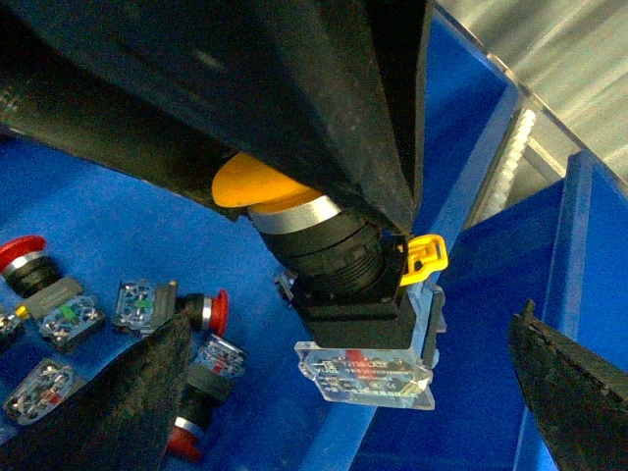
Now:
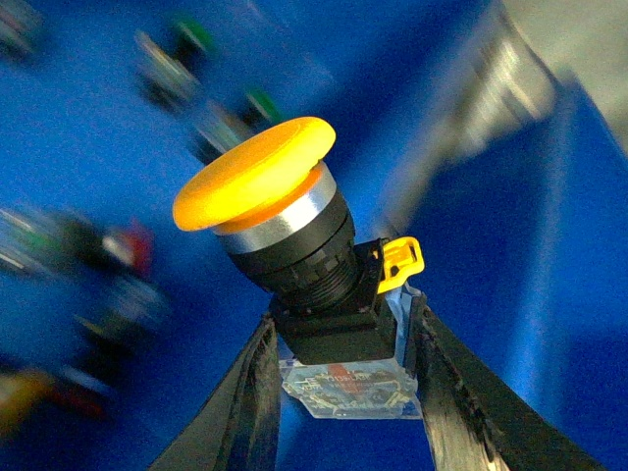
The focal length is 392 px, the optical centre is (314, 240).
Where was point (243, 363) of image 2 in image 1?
on the gripper
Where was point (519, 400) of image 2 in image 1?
on the gripper
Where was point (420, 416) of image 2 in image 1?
on the gripper
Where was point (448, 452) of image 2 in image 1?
on the gripper
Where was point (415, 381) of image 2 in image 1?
on the gripper
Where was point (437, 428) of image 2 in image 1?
on the gripper
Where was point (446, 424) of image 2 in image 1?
on the gripper
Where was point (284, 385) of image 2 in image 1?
on the gripper
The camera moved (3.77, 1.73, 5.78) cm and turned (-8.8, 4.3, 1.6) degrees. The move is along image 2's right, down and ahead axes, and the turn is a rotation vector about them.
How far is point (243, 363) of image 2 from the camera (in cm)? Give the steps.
In image 1: it moves with the camera, so can't triangulate
Depth by eye: about 7.9 cm
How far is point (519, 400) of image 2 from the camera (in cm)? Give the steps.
In image 1: it moves with the camera, so can't triangulate
Depth by eye: about 6.9 cm
